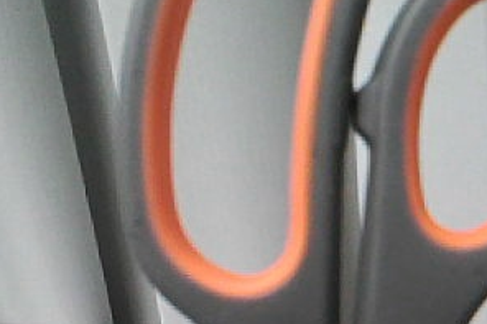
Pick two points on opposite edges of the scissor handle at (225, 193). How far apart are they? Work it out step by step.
Actual size ~ 2.9 cm
Endpoints: (130, 185), (339, 203)
Size in the image = sqrt((339 - 130)**2 + (203 - 185)**2) = 210 px
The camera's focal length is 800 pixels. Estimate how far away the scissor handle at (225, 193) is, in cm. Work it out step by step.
Depth = focal length * actual size / size in the image = 800 * 2.9 / 210 = 11.0 cm
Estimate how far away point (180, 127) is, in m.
0.376
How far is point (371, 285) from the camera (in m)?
0.109
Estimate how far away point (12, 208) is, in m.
0.421
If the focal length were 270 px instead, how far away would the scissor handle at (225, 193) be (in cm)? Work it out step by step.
Depth = focal length * actual size / size in the image = 270 * 2.9 / 210 = 3.7 cm
